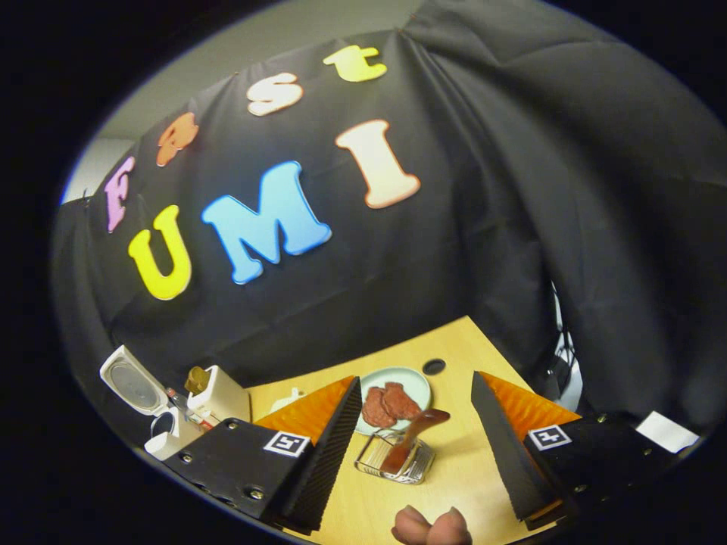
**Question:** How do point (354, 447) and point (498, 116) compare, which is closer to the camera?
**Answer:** point (354, 447)

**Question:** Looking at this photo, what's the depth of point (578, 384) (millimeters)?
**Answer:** 655

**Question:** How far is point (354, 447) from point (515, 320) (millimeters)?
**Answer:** 640

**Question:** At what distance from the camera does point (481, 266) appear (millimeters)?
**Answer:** 679

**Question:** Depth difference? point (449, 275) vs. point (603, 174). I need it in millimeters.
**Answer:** 418

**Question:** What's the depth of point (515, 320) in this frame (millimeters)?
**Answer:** 661

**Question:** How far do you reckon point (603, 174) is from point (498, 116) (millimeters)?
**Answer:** 332

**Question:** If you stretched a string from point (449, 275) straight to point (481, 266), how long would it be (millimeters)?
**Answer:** 106

